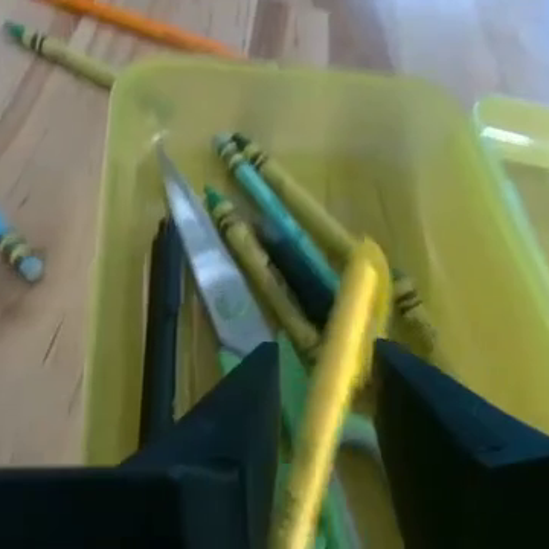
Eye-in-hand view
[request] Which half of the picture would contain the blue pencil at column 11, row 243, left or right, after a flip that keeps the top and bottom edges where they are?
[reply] right
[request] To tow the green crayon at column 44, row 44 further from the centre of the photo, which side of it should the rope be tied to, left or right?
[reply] left
